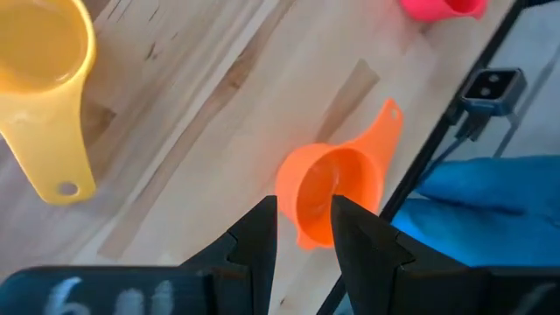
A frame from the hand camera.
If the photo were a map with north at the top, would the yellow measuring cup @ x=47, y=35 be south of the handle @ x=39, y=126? No
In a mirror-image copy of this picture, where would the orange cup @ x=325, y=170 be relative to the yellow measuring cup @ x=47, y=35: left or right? Left
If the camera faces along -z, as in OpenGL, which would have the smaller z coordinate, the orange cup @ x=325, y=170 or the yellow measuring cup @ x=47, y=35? The orange cup
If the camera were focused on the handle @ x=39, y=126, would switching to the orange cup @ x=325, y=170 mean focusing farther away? Yes
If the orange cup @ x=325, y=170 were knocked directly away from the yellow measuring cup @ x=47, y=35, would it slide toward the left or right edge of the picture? Right
